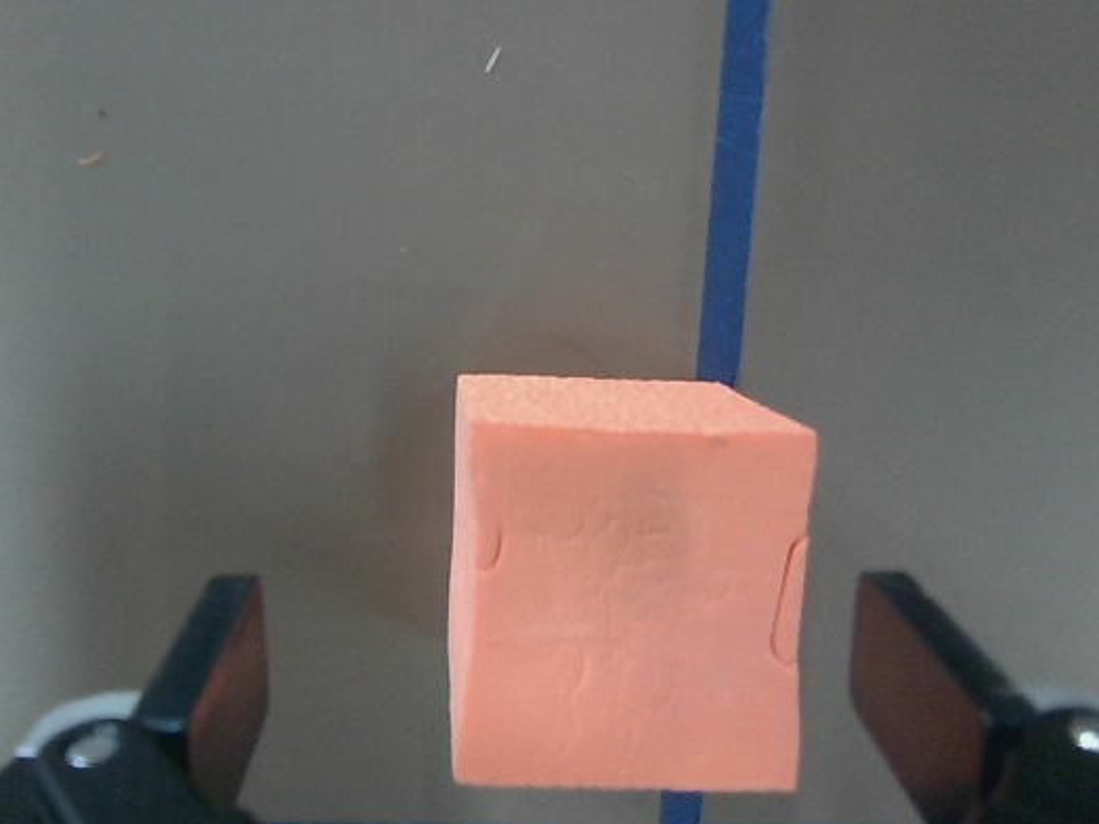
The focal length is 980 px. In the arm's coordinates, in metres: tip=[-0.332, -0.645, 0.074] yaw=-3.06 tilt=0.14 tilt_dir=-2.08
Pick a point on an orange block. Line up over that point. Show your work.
Orange block: at (632, 510)
Going straight down, the gripper lands at: (553, 599)
Offset right in the image ≈ 0.012 m
Offset up in the image ≈ 0.015 m
Image right, in the arm's axes = (cos(yaw), sin(yaw)) = (cos(-3.06), sin(-3.06)) = (-0.997, -0.082)
Image up, in the arm's axes = (-sin(yaw), cos(yaw)) = (0.082, -0.997)
Move = offset right · image right + offset up · image up = 0.012 · (-0.997, -0.082) + 0.015 · (0.082, -0.997) = (-0.011, -0.016) m
Target = tip + move = (-0.332, -0.645) + (-0.011, -0.016) = (-0.343, -0.661) m
Distance to move = √((-0.011)² + (-0.016)²) = 0.019 m
Already lined up (within 0.02 m)? 0.019 < 0.02, so yes
